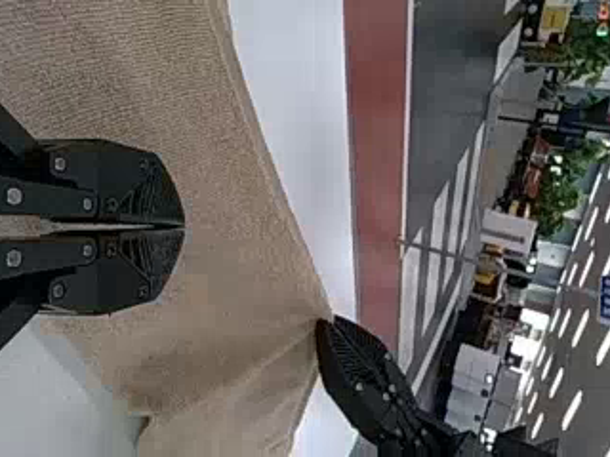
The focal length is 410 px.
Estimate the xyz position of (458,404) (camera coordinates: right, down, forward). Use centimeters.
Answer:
(314.7, 361.4, 830.5)

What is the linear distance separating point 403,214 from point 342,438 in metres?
3.01

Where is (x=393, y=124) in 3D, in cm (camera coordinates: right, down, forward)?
(63.0, -73.7, 289.6)

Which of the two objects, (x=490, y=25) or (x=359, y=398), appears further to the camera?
(x=490, y=25)

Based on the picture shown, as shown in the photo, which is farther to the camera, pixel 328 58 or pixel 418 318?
pixel 418 318

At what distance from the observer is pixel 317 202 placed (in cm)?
44.7

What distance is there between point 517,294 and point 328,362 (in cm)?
1219.7

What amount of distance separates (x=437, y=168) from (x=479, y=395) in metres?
5.95

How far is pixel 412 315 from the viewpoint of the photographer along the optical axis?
16.133 ft

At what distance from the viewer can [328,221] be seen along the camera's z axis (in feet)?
1.58

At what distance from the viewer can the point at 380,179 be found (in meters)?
2.91

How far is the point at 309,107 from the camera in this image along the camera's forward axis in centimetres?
38.7

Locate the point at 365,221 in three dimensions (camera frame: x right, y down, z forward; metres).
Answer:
(0.418, -0.047, 2.851)

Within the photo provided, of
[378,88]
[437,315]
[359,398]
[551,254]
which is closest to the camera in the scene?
[359,398]

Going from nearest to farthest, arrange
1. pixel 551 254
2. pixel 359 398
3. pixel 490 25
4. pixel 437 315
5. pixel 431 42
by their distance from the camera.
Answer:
1. pixel 359 398
2. pixel 431 42
3. pixel 490 25
4. pixel 437 315
5. pixel 551 254

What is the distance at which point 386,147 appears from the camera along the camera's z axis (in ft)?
9.37

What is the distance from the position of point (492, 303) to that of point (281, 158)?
956.1 cm

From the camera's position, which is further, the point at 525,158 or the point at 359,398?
the point at 525,158

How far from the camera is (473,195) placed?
6609 mm

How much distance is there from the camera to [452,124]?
4422 millimetres

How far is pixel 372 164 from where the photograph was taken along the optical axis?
2.72 meters

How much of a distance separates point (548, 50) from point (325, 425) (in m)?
8.65

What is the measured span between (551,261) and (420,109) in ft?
44.83
